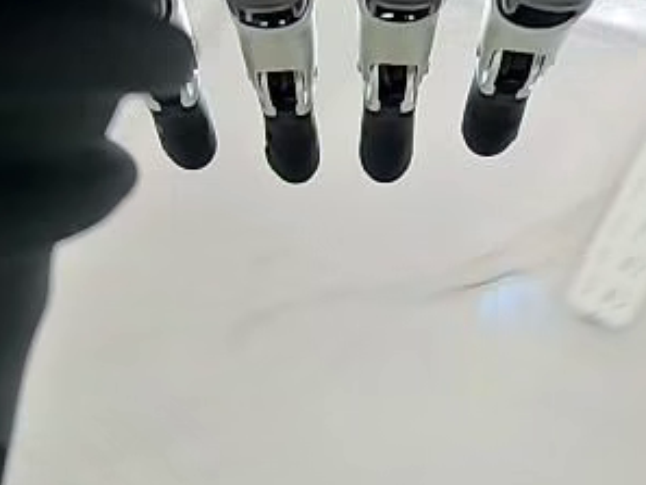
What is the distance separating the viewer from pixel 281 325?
0.885 metres

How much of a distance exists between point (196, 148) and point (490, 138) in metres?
0.079

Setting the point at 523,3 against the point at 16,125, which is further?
the point at 523,3

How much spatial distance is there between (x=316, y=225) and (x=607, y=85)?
369 mm

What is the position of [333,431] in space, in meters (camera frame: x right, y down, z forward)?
(0.013, 0.240, 0.857)

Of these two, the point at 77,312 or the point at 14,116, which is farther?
the point at 77,312

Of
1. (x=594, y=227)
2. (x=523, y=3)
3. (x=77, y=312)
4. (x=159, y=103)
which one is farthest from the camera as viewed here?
(x=77, y=312)

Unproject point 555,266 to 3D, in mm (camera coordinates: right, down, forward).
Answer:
(258, 27, 758)

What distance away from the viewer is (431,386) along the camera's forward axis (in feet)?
2.657

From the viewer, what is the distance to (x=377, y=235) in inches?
32.93

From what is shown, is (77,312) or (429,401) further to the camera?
(77,312)

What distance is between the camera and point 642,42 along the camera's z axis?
0.727 metres

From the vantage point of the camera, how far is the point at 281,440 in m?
0.885

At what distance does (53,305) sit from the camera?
1040 millimetres

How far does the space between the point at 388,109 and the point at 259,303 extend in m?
0.739

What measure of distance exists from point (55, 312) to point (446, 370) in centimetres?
60.1

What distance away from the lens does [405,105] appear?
173 millimetres

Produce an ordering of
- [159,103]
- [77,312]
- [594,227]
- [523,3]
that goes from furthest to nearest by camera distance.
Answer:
[77,312]
[594,227]
[159,103]
[523,3]

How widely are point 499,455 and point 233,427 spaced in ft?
1.140

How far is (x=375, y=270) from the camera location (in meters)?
0.837

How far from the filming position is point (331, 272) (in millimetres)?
859

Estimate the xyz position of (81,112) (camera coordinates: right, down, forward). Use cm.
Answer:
(-2.0, -1.1, 5.7)

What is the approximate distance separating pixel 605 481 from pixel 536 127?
1.296ft
